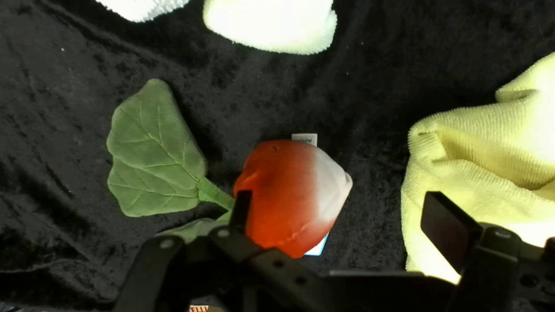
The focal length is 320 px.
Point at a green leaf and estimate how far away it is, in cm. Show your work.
Location: (158, 182)
Edges: (120, 105), (180, 210)
Apparent size = √((180 - 120)² + (210 - 105)²) = 121 px
True size ≈ 9.0 cm
Depth = focal length × true size / apparent size = 320 × 9.0 / 121 = 23.8 cm
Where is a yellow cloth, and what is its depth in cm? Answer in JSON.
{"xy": [482, 147], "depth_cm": 19.7}
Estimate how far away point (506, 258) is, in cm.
9.3
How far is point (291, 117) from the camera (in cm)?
23.2
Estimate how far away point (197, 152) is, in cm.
22.3
